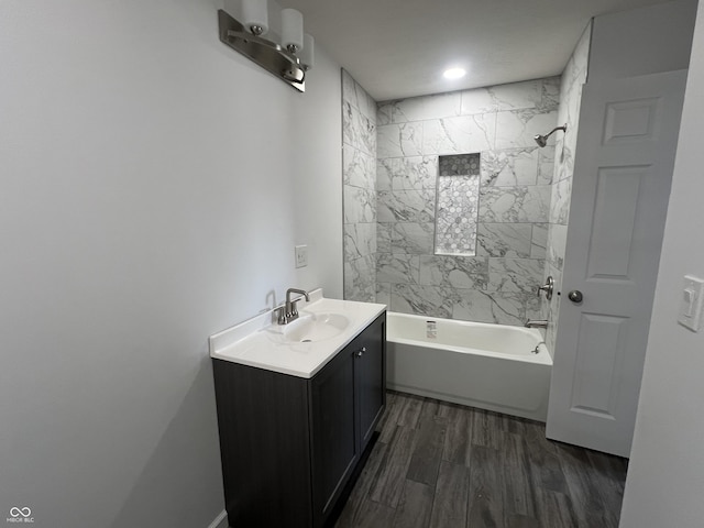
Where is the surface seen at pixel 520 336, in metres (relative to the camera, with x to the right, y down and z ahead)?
(1.46, 0.62, 2.70)

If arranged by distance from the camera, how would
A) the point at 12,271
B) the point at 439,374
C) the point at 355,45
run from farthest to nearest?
the point at 439,374
the point at 355,45
the point at 12,271

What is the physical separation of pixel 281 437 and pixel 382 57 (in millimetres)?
2345

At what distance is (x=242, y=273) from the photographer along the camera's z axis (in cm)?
150

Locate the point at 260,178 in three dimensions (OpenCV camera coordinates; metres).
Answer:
(-0.46, -0.43, 1.58)

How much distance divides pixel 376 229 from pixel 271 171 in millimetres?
1722

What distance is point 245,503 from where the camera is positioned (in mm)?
1391

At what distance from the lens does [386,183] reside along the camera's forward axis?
312cm

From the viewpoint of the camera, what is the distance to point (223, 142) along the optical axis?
135cm

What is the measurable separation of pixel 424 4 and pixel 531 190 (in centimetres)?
170

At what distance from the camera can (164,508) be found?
116 centimetres

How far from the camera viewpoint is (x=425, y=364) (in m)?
2.45

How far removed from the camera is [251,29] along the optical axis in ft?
4.35

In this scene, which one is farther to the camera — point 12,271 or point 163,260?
point 163,260

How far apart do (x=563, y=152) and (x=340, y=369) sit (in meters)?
2.14

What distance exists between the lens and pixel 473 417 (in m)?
2.26

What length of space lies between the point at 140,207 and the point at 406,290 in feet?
8.32

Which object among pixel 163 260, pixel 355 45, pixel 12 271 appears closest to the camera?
pixel 12 271

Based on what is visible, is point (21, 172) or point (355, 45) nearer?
point (21, 172)

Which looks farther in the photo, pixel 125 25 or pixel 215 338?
pixel 215 338

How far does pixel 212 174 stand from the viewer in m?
1.31

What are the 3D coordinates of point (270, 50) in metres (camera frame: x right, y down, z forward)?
(-0.40, -1.04, 1.52)

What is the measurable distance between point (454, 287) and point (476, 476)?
162cm
